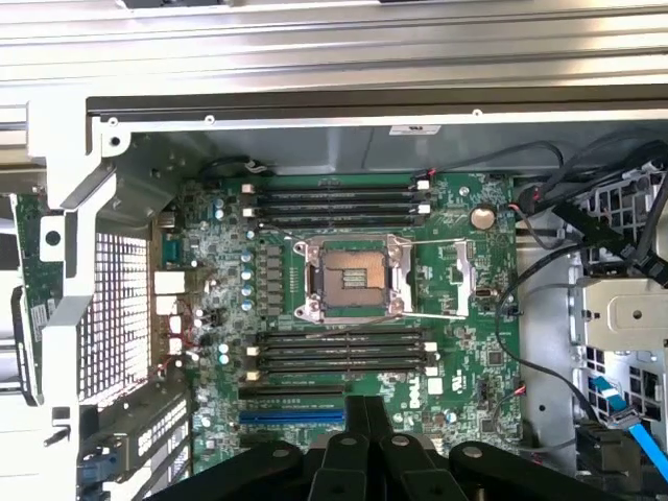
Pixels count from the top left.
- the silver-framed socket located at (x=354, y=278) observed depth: 0.358 m
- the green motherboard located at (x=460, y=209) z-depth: 0.361 m
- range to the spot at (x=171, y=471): 0.311 m
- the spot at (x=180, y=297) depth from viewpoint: 0.337 m
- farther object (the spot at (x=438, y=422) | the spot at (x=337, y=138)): the spot at (x=438, y=422)
